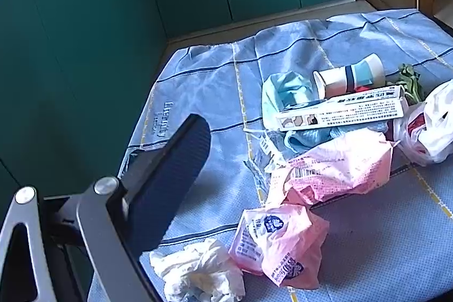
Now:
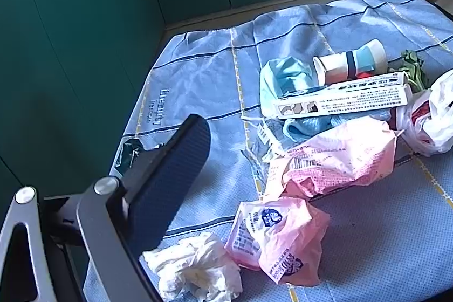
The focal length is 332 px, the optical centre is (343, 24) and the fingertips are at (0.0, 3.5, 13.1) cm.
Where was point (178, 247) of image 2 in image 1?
[183, 252]
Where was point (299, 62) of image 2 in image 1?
[299, 76]
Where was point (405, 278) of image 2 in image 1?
[402, 282]
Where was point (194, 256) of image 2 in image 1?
[198, 261]
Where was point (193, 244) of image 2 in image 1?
[198, 249]
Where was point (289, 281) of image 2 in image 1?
[291, 285]
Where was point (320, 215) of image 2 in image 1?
[320, 222]
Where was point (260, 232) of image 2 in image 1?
[262, 237]
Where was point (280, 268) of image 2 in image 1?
[281, 272]
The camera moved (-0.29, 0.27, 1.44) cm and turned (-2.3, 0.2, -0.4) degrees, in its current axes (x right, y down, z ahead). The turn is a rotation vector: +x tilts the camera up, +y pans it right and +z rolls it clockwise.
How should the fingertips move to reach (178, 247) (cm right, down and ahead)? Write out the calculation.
Match in image 1: (183, 252)
Lens distortion: too large to triangulate
Depth by eye ≈ 18.8 cm
Right of the camera ≈ -12.7 cm
Down from the camera ≈ 17.1 cm
Offset = (right, down, depth) - fingertips = (-12.7, 17.1, 18.8) - (0.0, 3.5, 13.1) = (-12.7, 13.6, 5.7) cm
Is that point where the fingertips would close? no
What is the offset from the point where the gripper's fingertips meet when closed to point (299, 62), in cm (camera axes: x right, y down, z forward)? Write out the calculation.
Match in image 1: (299, 76)
Lens distortion: small
Without the rotation = (299, 76) rotated by (2.3, -0.2, 0.4) degrees = (298, 62)
Parallax in x = 298 - 299 = -1 px, too small to triangulate
Depth by eye ≈ 38.3 cm
Right of the camera = (x - centre x) * depth / focal length = (299 - 343) * 38.3 / 332 = -5.1 cm
Down from the camera = (y - centre y) * depth / focal length = (62 - 24) * 38.3 / 332 = 4.4 cm
Offset = (right, down, depth) - fingertips = (-5.1, 4.4, 38.3) - (0.0, 3.5, 13.1) = (-5.1, 0.9, 25.2) cm
Is that point where the fingertips would close? no
